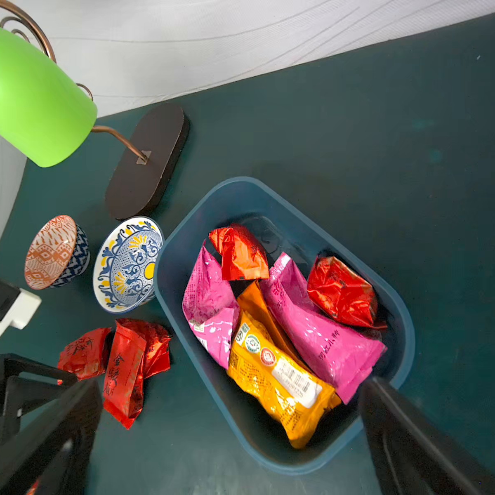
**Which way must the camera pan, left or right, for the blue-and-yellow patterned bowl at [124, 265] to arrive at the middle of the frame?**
Left.

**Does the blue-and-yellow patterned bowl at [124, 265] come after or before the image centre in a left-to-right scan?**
Before.

